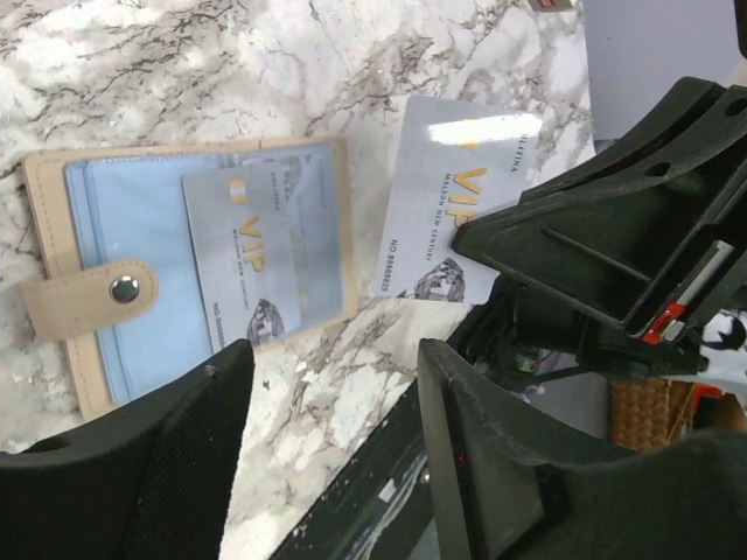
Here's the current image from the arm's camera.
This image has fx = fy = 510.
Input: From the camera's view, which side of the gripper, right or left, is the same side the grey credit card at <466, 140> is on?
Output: right
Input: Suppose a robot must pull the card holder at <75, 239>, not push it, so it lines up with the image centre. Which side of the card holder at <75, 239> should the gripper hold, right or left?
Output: right
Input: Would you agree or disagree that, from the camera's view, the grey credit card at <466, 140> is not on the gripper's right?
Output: disagree
